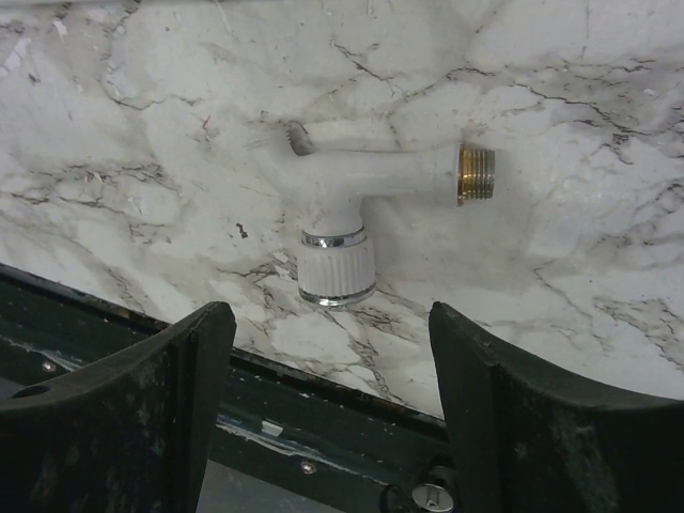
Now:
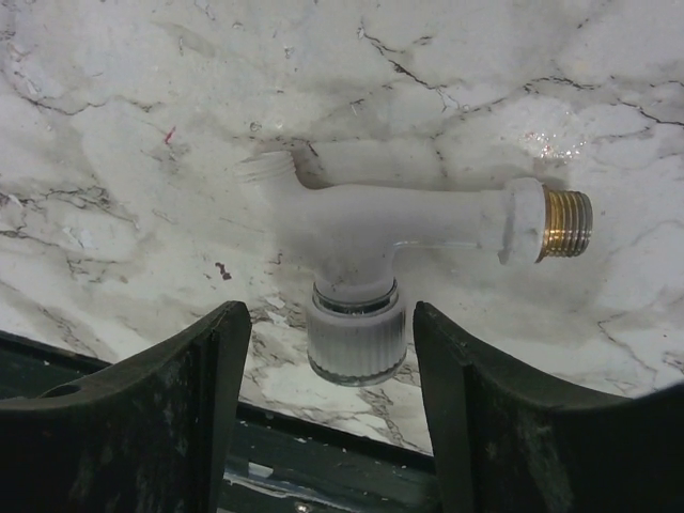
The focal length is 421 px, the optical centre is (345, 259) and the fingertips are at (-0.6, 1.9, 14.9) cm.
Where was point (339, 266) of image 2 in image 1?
[317, 207]
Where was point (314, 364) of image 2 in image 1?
[301, 291]
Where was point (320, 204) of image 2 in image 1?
[305, 164]
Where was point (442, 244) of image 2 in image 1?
[393, 191]
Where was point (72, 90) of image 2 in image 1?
[142, 92]
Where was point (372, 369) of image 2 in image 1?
[342, 290]
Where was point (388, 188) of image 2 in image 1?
[354, 153]
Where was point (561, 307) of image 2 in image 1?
[502, 256]
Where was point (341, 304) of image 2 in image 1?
[319, 238]
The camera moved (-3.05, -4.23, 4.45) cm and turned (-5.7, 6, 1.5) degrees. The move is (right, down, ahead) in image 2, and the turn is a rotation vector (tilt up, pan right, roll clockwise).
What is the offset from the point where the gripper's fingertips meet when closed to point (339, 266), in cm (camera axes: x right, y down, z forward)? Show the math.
Same point in image 1: (317, 207)
Lens distortion: small
Corrected for the turn = (317, 207) rotated by (5.7, -6, -1.5) degrees = (269, 164)
Disparity in y = 164 - 266 = -102 px
Pixels from centre = 164 - 259 = -95 px
Depth = (focal length * move down - pixels from centre * move ahead) / disparity = (421 * (-4.23) - (-95) * 4.45) / (-102) = (-1780.83 - (-422.75)) / (-102) = -1358.08 / (-102) = 13.3 cm
Right of the camera = (x - centre x) * depth / focal length = (339 - 345) * 13.3 / 421 = -0.2 cm
Down from the camera = (y - centre y) * depth / focal length = (266 - 259) * 13.3 / 421 = 0.2 cm
From the fingertips = (right, down, depth) - fingertips = (-0.2, 0.2, 13.3) - (-0.6, 1.9, 14.9) = (0.4, -1.7, -1.6) cm
Between the fingers? no
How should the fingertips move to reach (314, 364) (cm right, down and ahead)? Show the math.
Same point in image 1: (301, 291)
Lens distortion: small
Corrected for the turn = (301, 291) rotated by (5.7, -6, -1.5) degrees = (256, 251)
Disparity in y = 251 - 364 = -113 px
Pixels from centre = 251 - 259 = -8 px
Depth = (focal length * move down - pixels from centre * move ahead) / disparity = (421 * (-4.23) - (-8) * 4.45) / (-113) = (-1780.83 - (-35.6)) / (-113) = -1745.23 / (-113) = 15.4 cm
Right of the camera = (x - centre x) * depth / focal length = (314 - 345) * 15.4 / 421 = -1.1 cm
Down from the camera = (y - centre y) * depth / focal length = (364 - 259) * 15.4 / 421 = 3.8 cm
From the fingertips = (right, down, depth) - fingertips = (-1.1, 3.8, 15.4) - (-0.6, 1.9, 14.9) = (-0.5, 1.9, 0.5) cm
Between the fingers? maybe
